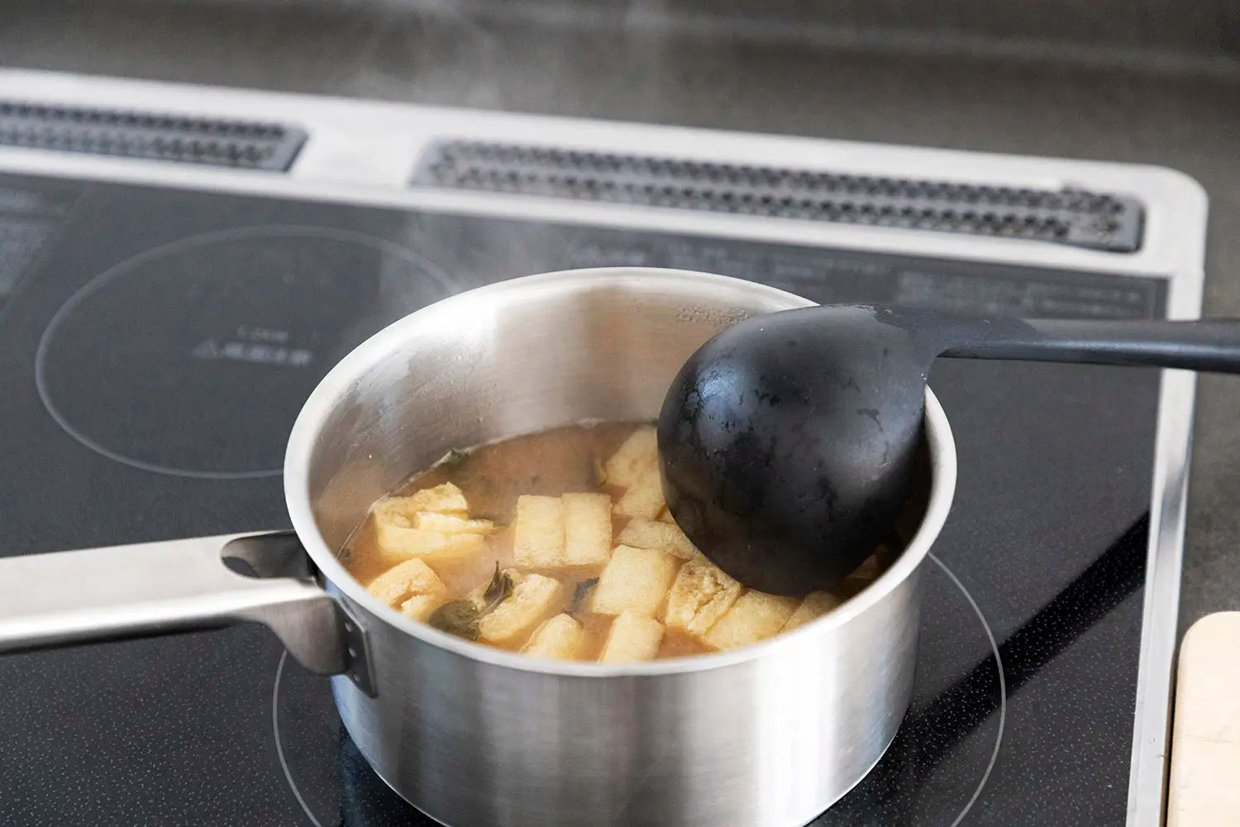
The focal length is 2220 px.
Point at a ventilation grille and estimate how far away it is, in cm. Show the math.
Position in the image: (790, 195)
Edge pixels: (423, 160), (1137, 225)
Apparent span = √((1137 − 423)² + (225 − 160)²) = 717 px
Real span ≈ 25.0 cm
Distance from the camera = focal length × real span ÷ apparent span = 2220 × 25.0 ÷ 717 = 77.4 cm
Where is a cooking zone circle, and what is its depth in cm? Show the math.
Position in the image: (221, 341)
Edge pixels: (50, 412), (429, 263)
Apparent span = √((429 − 50)² + (412 − 263)²) = 407 px
Real span ≈ 13.2 cm
Distance from the camera = focal length × real span ÷ apparent span = 2220 × 13.2 ÷ 407 = 72.0 cm
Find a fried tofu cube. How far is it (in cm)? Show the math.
Position in the image: (418, 539)
Edge pixels: (374, 531), (481, 552)
Apparent span = √((481 − 374)² + (552 − 531)²) = 109 px
Real span ≈ 3.0 cm
Distance from the camera = focal length × real span ÷ apparent span = 2220 × 3.0 ÷ 109 = 61.1 cm
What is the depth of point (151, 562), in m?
0.53
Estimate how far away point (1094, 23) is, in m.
0.84
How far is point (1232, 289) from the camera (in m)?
0.74
